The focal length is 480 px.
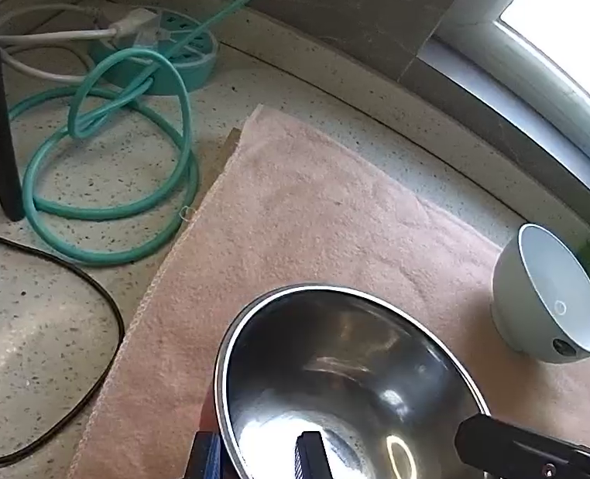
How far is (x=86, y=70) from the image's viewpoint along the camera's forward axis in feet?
1.193

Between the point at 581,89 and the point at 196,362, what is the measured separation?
24.44 inches

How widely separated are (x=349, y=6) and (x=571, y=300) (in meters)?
0.339

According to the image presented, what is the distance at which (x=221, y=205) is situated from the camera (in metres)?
0.273

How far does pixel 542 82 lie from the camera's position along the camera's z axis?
1.781 ft

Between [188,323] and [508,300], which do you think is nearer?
[188,323]

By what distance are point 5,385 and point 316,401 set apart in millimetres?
157

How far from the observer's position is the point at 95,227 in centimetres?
27.9

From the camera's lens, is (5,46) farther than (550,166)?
No

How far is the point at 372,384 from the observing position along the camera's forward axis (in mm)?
185

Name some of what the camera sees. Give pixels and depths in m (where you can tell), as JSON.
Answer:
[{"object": "pink towel", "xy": [313, 226], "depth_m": 0.309}, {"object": "white bowl", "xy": [550, 295]}]

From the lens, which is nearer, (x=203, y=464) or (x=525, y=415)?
(x=203, y=464)

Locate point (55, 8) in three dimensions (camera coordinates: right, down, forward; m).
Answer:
(-0.194, -0.205, 0.333)

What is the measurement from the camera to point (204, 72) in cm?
40.1

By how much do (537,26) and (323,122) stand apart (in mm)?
347

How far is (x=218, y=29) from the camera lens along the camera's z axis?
1.520 feet

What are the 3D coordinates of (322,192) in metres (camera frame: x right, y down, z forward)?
(0.019, -0.033, 0.334)

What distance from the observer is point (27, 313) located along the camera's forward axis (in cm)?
22.7
